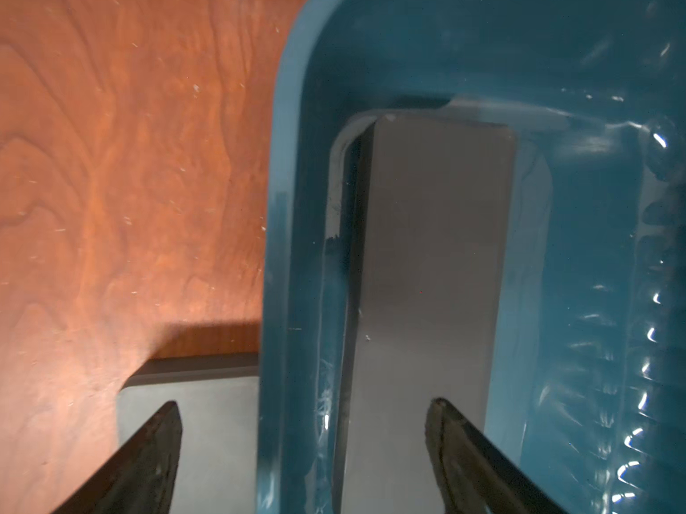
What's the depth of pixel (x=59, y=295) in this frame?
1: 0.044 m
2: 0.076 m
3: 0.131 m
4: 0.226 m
3
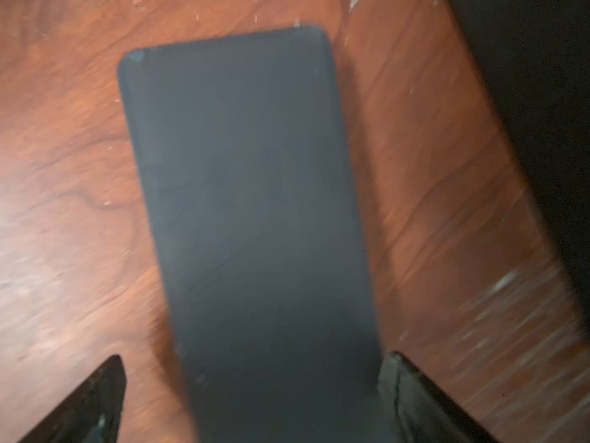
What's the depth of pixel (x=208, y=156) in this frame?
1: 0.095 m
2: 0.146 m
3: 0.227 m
1
